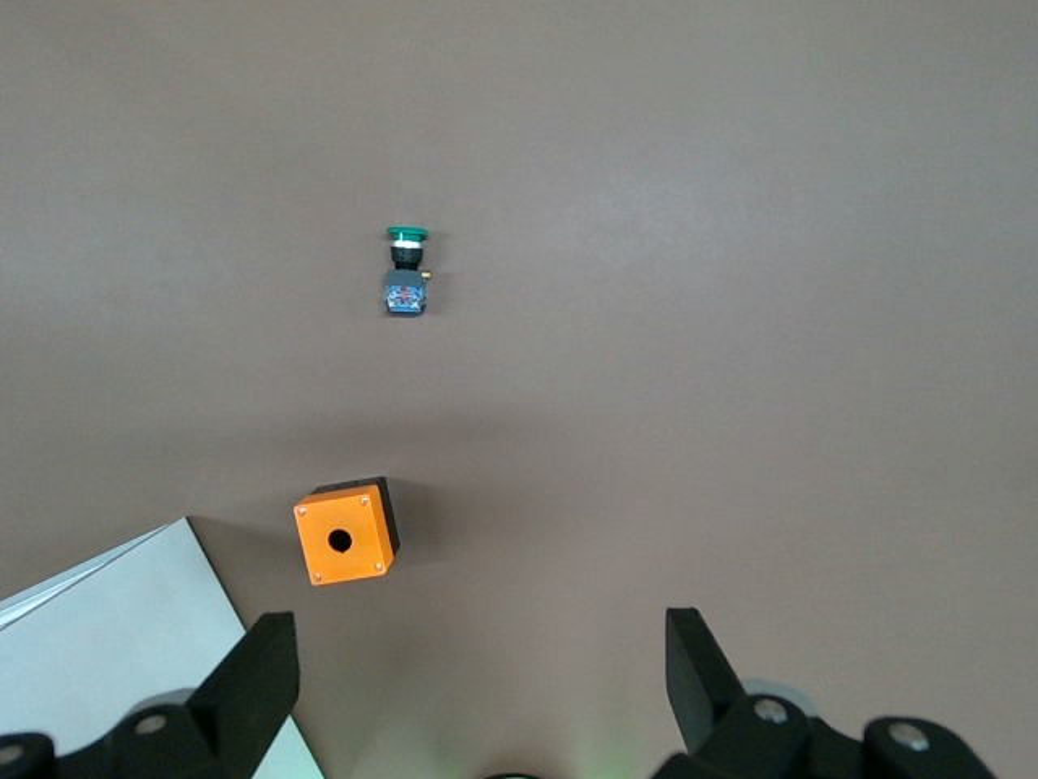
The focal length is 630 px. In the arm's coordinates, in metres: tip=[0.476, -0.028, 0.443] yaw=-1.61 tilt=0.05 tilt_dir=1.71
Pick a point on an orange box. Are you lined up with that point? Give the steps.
Orange box: at (344, 520)
Going straight down, the gripper lands at: (531, 395)
Error right in the image ~ -0.169 m
Error up in the image ~ -0.105 m
Image right, in the arm's axes = (cos(yaw), sin(yaw)) = (cos(-1.61), sin(-1.61)) = (-0.039, -0.999)
Image up, in the arm's axes = (-sin(yaw), cos(yaw)) = (0.999, -0.039)
Move = error right * image right + error up * image up = -0.169 * (-0.039, -0.999) + (-0.105) * (0.999, -0.039) = (-0.098, 0.173) m
Goal = tip + move = (0.476, -0.028) + (-0.098, 0.173) = (0.378, 0.145) m
Distance to move = sqrt((-0.098)**2 + 0.173**2) = 0.199 m
Lined up (within 0.02 m)? 0.199 >= 0.02, so no
